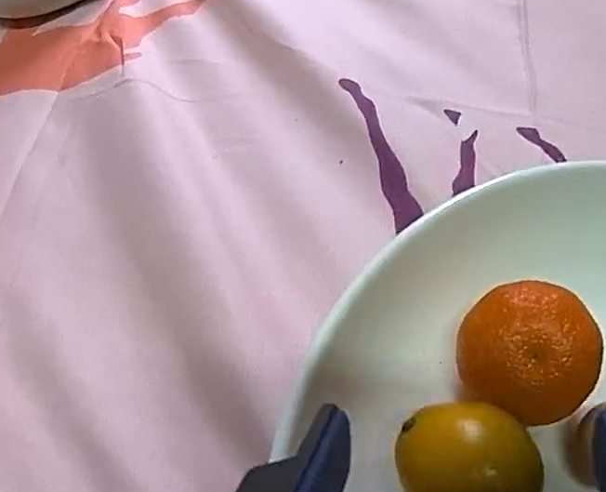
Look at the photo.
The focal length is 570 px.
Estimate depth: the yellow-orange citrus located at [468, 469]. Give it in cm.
12.8 cm.
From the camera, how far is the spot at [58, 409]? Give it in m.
0.191 m.
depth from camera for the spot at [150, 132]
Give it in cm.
24.8 cm.
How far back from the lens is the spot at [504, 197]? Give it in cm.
18.5 cm.
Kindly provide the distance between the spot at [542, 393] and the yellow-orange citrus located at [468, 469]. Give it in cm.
3.7 cm.
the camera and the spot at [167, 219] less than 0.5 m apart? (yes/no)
Yes.
